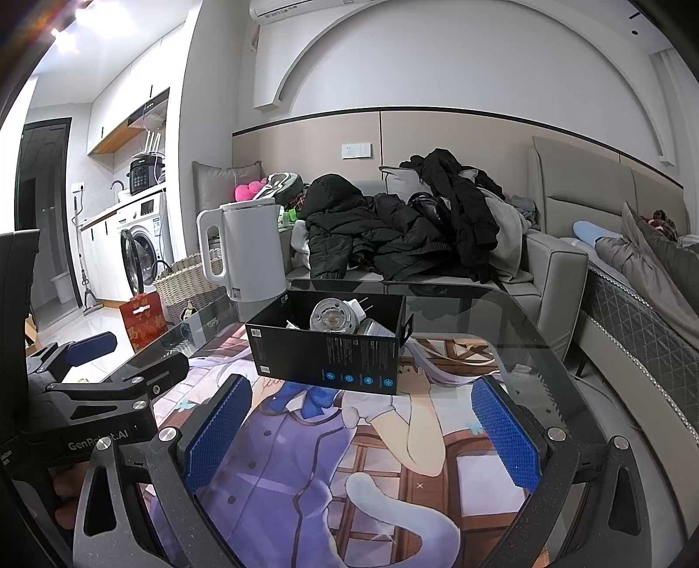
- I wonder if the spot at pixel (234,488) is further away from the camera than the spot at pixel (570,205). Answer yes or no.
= No
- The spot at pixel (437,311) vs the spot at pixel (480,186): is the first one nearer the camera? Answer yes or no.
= Yes
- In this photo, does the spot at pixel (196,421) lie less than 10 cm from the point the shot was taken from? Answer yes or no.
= Yes
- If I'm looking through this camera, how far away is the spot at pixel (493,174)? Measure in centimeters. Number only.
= 125.6
